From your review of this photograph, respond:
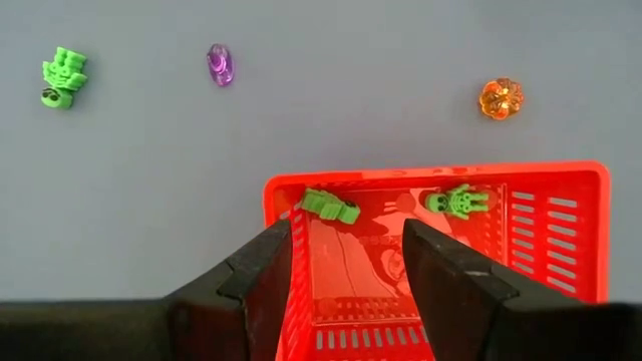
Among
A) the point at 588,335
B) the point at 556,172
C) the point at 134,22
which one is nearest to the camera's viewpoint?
the point at 588,335

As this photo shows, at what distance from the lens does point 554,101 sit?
0.649ft

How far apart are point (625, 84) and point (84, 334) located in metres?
0.277

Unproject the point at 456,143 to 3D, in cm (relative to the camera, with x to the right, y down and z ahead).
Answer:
(8.5, -2.2, 20.0)

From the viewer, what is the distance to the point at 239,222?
20.4 centimetres

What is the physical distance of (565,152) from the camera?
200mm

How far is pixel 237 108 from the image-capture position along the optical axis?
0.199 meters

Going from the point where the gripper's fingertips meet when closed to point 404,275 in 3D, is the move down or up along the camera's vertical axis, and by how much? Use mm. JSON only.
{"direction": "down", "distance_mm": 41}

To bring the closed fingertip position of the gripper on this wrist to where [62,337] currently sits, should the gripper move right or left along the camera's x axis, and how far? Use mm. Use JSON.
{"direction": "left", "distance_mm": 38}

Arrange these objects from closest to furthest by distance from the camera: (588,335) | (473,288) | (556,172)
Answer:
(588,335) < (473,288) < (556,172)

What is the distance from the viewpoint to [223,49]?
0.193 metres

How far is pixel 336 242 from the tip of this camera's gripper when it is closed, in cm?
9.3

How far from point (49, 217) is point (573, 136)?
0.333m

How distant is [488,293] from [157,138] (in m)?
0.198

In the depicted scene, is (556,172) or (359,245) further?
(359,245)

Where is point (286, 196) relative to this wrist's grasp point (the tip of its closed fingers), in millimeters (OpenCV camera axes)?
(-27, -11, 49)

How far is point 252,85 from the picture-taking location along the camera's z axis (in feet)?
0.651

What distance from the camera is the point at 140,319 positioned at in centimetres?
3.4

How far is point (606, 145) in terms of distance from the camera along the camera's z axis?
0.654ft

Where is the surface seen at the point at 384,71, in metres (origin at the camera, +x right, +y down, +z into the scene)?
(0.039, -0.066, 0.197)

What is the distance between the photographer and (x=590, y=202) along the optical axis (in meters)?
0.147

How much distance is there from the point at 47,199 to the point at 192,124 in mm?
104

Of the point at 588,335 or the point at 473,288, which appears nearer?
the point at 588,335

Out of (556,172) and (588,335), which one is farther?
(556,172)

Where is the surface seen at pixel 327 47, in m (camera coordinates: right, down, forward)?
(0.004, -0.080, 0.197)

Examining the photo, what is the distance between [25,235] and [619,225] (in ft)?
1.234

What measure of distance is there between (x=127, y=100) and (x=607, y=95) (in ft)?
0.969
